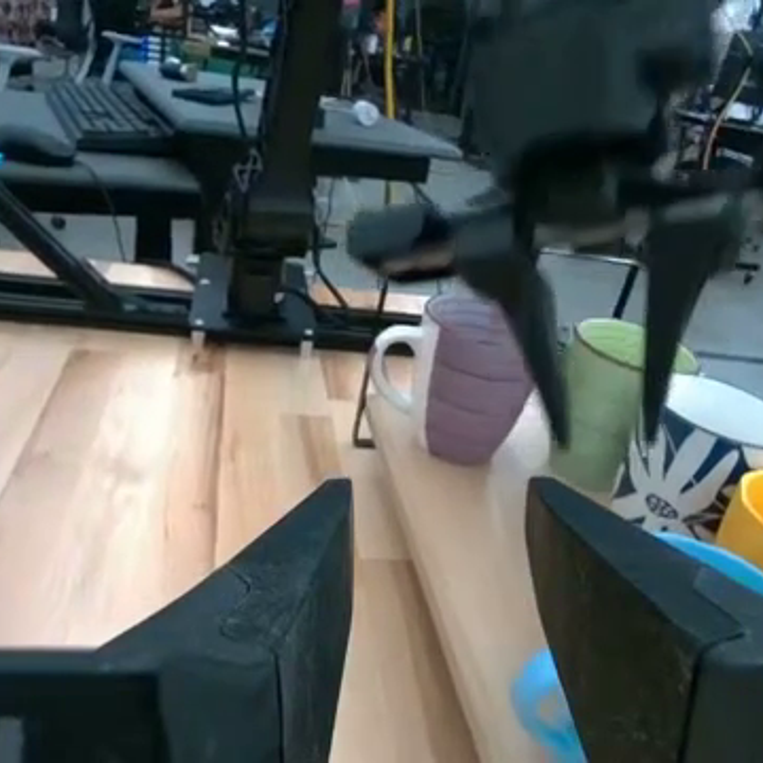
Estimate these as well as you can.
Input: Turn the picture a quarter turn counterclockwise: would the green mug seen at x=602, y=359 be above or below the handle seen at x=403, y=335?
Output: above
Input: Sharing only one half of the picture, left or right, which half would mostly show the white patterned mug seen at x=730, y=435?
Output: right
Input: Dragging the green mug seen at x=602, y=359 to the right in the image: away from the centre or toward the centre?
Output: away from the centre
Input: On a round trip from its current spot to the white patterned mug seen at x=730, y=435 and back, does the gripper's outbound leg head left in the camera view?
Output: no
